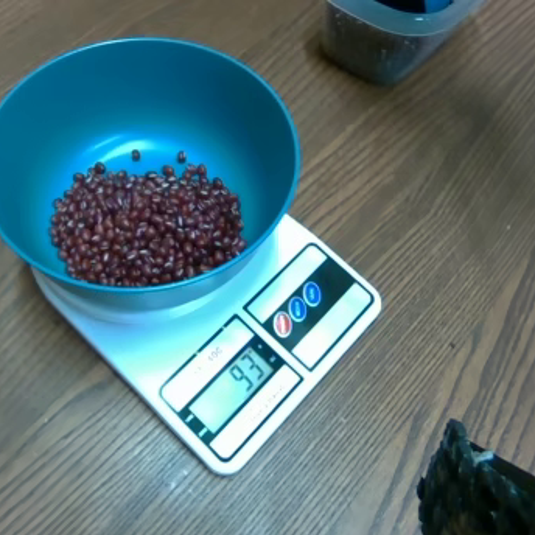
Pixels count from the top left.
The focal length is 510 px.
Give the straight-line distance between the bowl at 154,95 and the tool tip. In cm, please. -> 27.8 cm
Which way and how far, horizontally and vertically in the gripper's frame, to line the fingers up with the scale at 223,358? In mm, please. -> Right by 16 mm, down by 99 mm
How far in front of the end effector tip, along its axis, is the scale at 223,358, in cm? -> 17.6 cm
